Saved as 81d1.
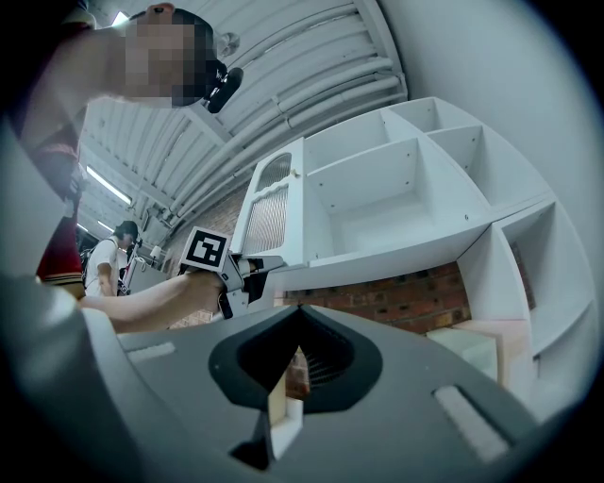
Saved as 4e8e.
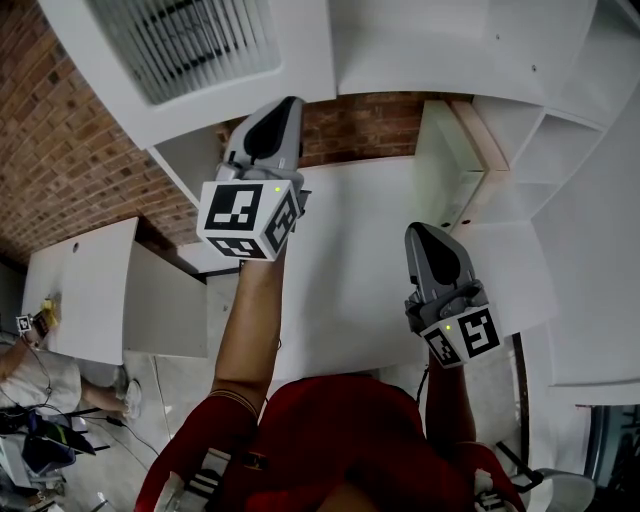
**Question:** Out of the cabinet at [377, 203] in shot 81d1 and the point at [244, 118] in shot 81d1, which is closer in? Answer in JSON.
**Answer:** {"value": "cabinet at [377, 203] in shot 81d1"}

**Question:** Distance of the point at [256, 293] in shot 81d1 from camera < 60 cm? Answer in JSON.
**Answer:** {"value": true}

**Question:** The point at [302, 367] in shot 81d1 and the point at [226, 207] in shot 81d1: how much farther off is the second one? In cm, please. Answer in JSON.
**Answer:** {"value_cm": 103.7}

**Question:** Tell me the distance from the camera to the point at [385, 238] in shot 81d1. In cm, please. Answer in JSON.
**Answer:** {"value_cm": 48.2}

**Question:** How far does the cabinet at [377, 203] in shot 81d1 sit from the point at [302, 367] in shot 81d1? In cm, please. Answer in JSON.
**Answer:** {"value_cm": 75.1}

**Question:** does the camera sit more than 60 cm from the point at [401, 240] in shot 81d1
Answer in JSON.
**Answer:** {"value": false}

